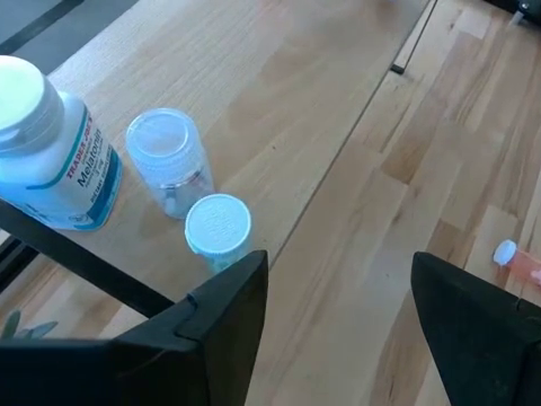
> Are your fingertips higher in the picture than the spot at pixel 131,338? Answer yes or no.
Yes.
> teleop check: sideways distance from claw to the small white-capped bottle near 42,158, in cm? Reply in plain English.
The horizontal offset in the image from the tool tip to the small white-capped bottle near 42,158 is 12 centimetres left.
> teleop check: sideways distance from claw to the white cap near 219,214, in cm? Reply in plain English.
The horizontal offset in the image from the tool tip to the white cap near 219,214 is 5 centimetres left.
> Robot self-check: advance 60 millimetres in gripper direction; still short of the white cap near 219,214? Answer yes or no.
No
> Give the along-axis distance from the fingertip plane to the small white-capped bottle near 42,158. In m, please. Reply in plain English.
The fingertips would draw even with the small white-capped bottle near 42,158 after a forward move of 0.05 metres.
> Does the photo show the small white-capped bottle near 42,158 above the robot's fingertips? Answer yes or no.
Yes.
